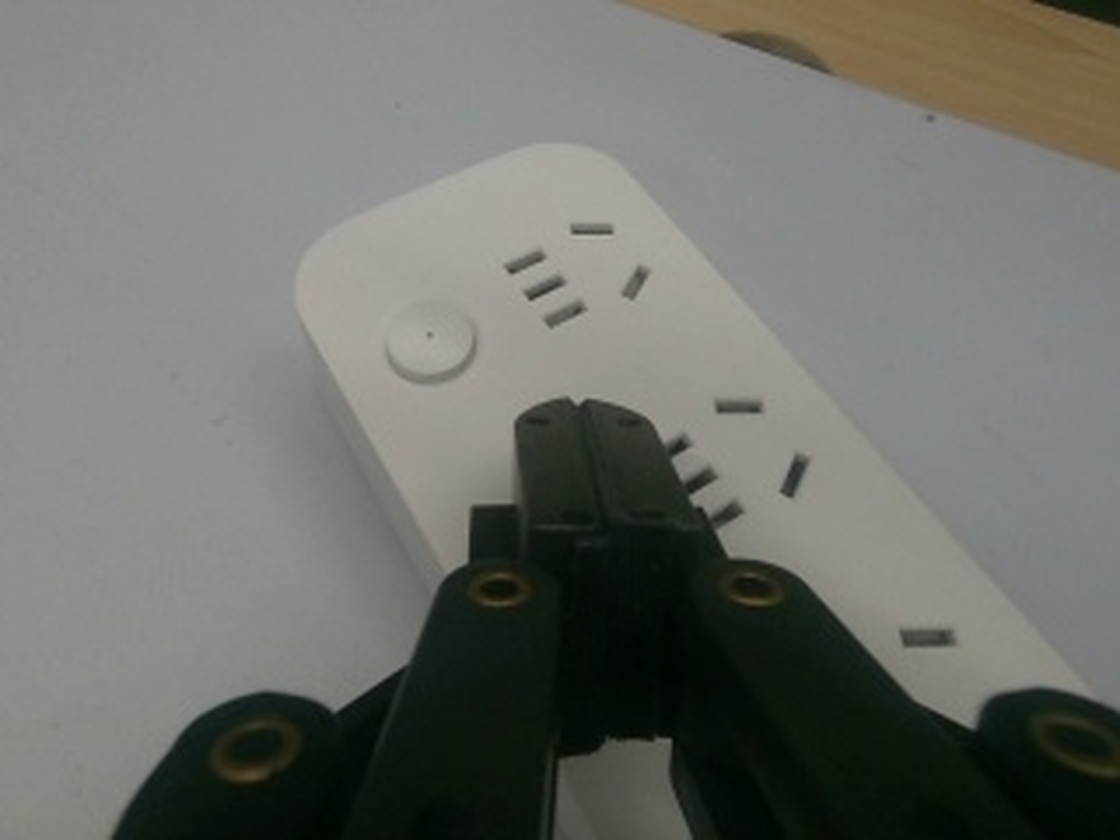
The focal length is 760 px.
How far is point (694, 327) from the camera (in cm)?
12.6
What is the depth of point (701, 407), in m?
0.119
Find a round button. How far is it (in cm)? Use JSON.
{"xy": [432, 337], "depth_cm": 12.2}
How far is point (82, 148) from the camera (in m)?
0.184
